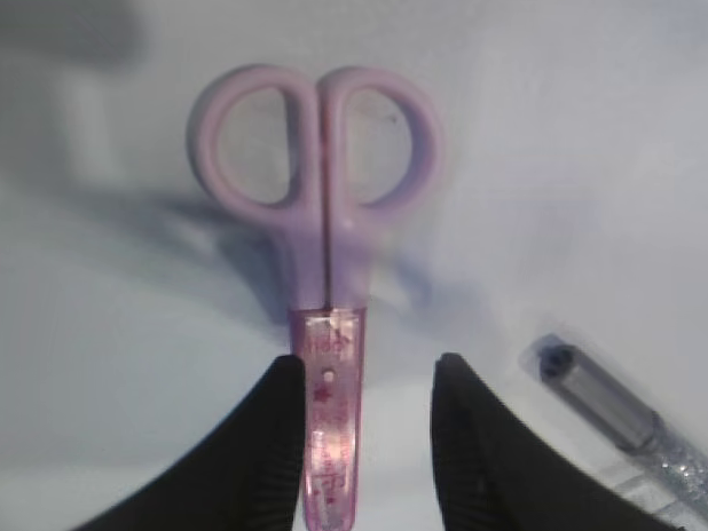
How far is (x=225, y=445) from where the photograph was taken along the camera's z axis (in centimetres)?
8.4

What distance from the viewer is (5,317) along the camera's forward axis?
134 mm

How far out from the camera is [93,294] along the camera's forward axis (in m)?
0.134

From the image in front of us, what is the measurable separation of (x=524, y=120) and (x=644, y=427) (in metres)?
0.083

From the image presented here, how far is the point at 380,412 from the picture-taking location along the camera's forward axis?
0.150 meters

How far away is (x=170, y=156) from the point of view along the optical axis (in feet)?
0.408

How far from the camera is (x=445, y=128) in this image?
0.126 meters

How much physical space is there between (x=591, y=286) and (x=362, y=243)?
59mm

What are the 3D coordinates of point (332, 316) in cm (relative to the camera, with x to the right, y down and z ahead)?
(-0.5, 1.2, 13.4)

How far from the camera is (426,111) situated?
0.406 feet

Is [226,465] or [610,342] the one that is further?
[610,342]

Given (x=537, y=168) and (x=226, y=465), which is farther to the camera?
(x=537, y=168)

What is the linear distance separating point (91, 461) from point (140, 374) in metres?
0.029

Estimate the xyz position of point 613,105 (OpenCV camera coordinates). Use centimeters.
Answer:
(5.9, -3.6, 12.7)

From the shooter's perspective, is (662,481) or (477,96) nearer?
(477,96)

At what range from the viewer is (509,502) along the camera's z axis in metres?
0.069

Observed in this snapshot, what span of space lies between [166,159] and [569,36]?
3.63 inches

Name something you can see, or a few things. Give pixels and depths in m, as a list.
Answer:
- pink scissors (324, 276): 0.134 m
